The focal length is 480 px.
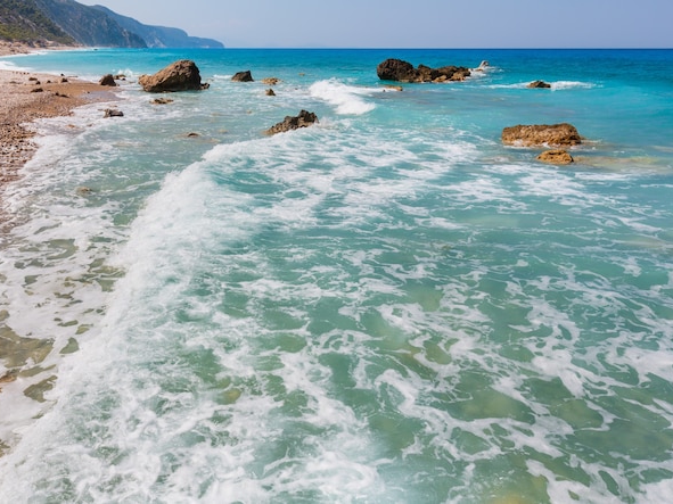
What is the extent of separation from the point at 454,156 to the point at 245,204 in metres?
10.2

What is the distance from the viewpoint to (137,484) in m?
4.44

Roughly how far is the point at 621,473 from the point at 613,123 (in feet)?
92.7

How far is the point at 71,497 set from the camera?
4.25 meters

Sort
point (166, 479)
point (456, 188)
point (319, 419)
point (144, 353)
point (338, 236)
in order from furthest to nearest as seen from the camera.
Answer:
point (456, 188)
point (338, 236)
point (144, 353)
point (319, 419)
point (166, 479)

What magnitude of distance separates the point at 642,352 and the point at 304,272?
545 cm

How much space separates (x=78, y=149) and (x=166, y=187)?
7055mm

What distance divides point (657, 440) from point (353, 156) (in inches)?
599

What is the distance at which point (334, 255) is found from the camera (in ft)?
31.6

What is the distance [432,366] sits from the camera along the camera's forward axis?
6.35 metres

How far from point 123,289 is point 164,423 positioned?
3.46 meters

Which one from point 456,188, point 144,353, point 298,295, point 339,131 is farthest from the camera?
point 339,131

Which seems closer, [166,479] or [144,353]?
[166,479]

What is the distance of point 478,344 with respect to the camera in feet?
22.5

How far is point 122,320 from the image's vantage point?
7029mm

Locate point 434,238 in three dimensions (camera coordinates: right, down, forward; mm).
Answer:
(2195, -307, 10710)

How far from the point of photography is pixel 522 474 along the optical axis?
476 centimetres

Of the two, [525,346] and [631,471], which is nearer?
[631,471]

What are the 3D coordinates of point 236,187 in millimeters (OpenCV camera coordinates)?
(-2937, -1903, 13923)

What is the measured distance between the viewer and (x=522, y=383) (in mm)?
6082

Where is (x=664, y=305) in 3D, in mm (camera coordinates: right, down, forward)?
(5517, 900, 8089)

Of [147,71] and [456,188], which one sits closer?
[456,188]

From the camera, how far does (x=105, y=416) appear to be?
17.1 feet
